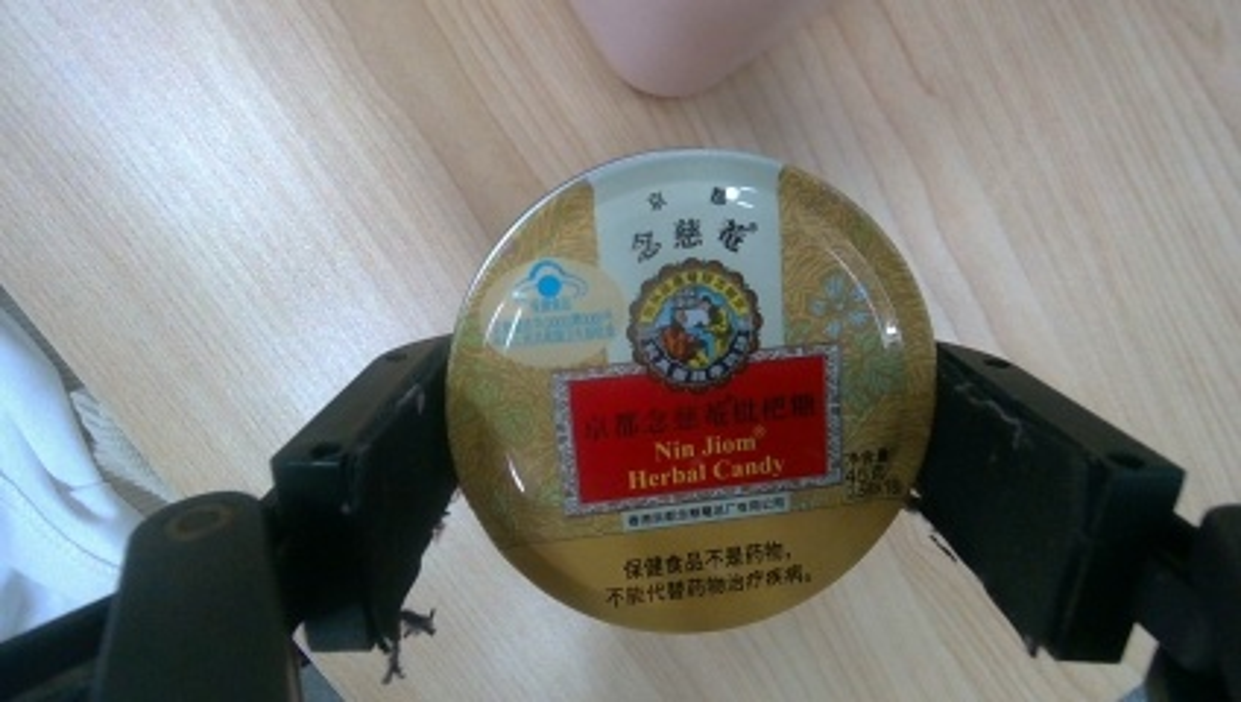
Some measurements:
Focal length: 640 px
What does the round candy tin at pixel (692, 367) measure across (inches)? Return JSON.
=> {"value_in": 2.5}
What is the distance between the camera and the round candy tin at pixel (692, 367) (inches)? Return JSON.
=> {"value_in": 3.2}
